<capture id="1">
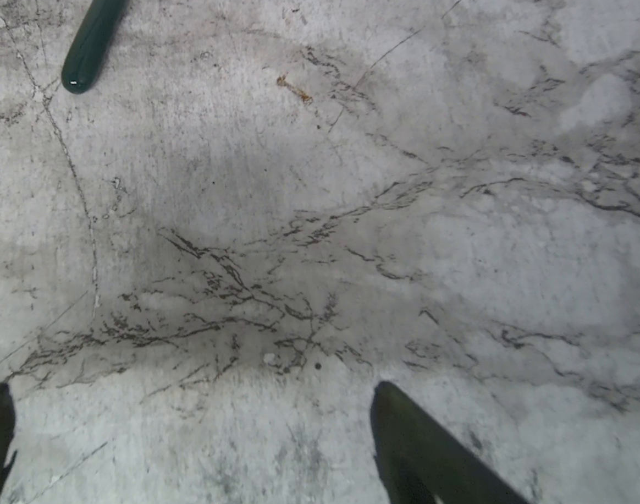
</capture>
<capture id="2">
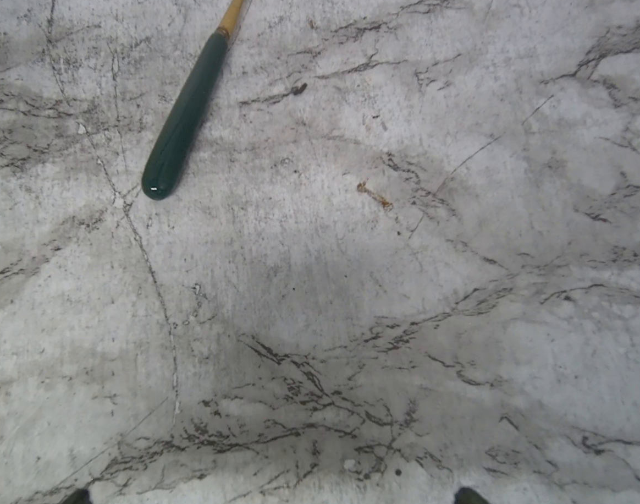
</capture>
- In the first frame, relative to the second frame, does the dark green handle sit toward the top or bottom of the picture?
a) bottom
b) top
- b
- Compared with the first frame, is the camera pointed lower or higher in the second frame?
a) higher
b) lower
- a
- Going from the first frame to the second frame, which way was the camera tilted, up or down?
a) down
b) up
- b
